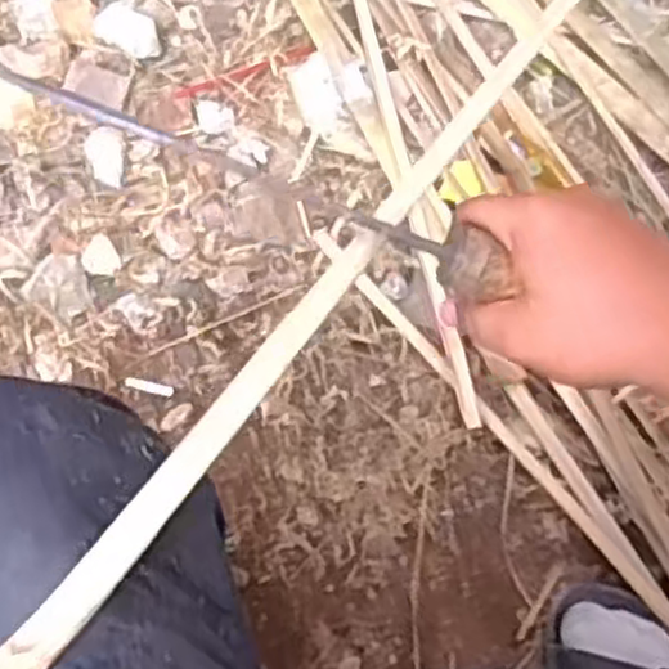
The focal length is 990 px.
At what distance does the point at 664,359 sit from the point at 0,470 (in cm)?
26.1

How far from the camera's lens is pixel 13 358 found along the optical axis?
0.828 m

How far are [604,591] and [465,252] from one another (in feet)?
1.422

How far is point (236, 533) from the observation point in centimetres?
80.7

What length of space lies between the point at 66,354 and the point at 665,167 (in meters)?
0.559

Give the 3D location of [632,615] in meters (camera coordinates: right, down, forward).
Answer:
(0.218, 0.203, 0.759)

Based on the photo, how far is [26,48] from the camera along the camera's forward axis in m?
0.870

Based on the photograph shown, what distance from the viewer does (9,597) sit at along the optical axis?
0.372 meters

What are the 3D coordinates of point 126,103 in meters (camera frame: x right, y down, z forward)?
(-0.187, -0.208, 0.872)

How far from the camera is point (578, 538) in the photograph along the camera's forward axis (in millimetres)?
814

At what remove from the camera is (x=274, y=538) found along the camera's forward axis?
2.657ft

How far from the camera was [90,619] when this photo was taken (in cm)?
37.3

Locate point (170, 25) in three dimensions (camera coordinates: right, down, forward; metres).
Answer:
(-0.155, -0.291, 0.906)

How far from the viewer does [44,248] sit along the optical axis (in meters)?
0.851

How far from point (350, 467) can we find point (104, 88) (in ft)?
1.288

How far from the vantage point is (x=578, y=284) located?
0.414m

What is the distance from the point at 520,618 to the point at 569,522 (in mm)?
84

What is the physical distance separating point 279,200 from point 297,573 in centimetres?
32.0
